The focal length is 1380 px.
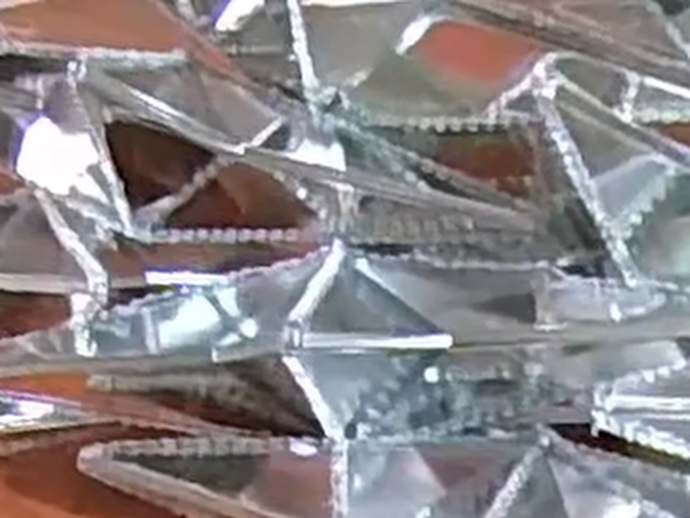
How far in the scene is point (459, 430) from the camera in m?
0.459

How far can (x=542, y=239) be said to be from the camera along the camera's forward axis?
1.557 ft

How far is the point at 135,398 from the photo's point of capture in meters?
0.476

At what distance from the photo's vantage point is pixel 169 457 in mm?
453

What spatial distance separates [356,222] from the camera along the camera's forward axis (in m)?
0.488

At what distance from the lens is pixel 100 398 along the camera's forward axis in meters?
0.474

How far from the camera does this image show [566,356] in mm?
461
